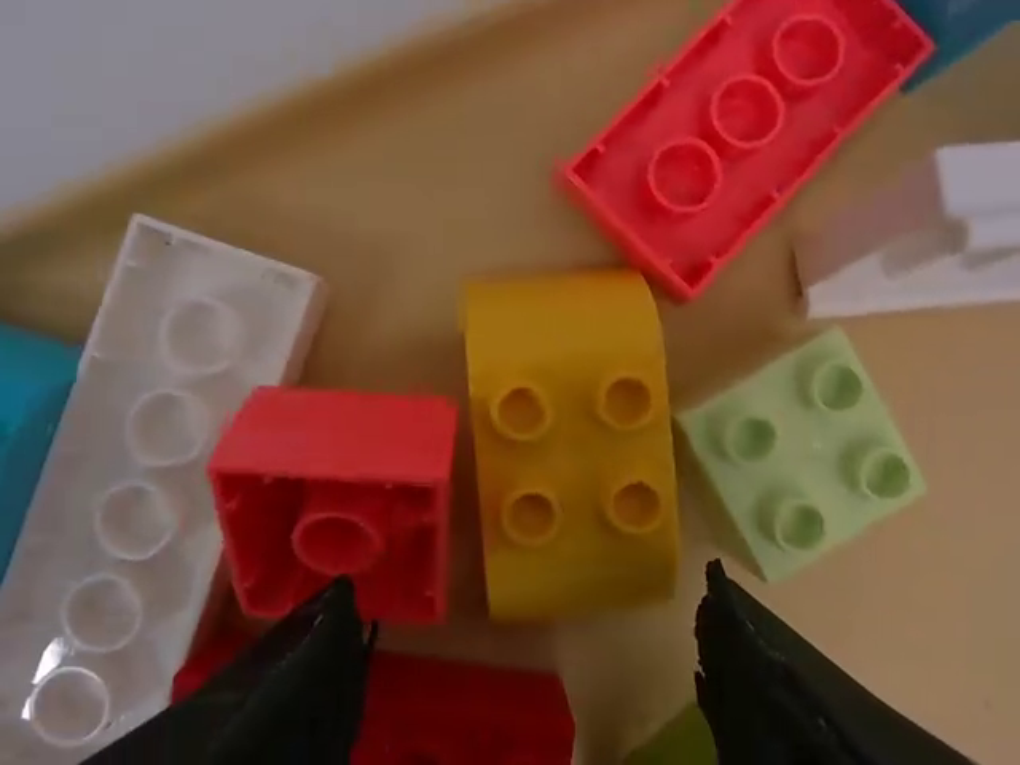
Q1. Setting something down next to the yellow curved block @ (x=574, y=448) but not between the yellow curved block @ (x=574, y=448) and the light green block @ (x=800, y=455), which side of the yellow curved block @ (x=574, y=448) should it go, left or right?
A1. left

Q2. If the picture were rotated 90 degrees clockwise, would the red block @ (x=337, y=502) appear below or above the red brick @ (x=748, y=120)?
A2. above

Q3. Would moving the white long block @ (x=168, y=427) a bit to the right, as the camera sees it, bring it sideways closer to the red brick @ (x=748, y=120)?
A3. yes

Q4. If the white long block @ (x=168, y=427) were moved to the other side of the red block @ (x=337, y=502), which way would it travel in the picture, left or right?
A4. right

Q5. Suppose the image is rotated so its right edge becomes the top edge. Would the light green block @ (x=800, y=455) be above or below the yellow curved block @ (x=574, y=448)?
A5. above

